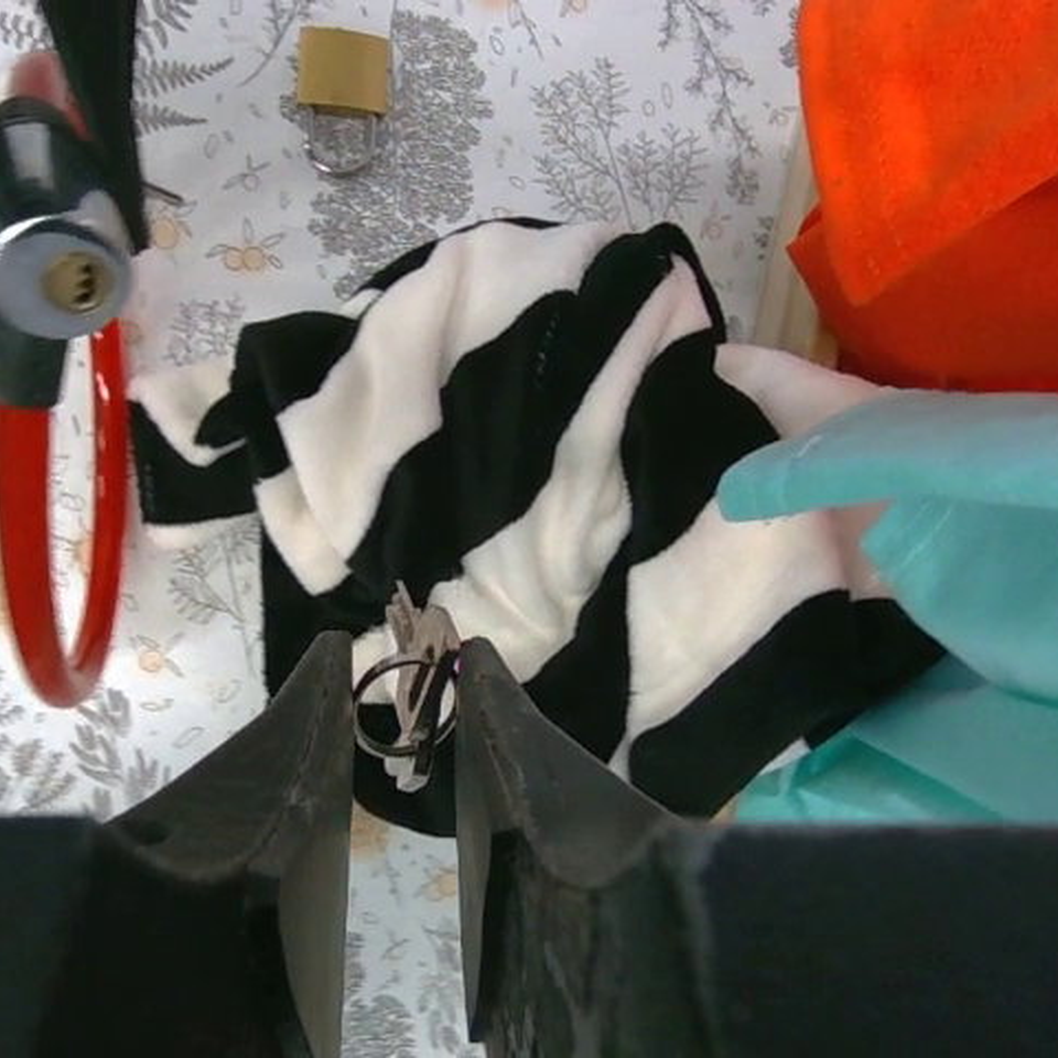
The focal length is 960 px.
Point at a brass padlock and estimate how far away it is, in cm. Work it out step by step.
Location: (342, 54)
Edges: (296, 101), (389, 101)
Size in the image = 389 − 296 = 93 px
Physical size ≈ 3.8 cm
Depth = focal length × physical size / size in the image = 960 × 3.8 / 93 = 39.2 cm
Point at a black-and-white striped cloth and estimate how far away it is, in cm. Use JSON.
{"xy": [470, 435], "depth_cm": 33.2}
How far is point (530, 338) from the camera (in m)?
0.326
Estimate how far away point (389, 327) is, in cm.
34.1
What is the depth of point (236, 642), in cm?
39.4
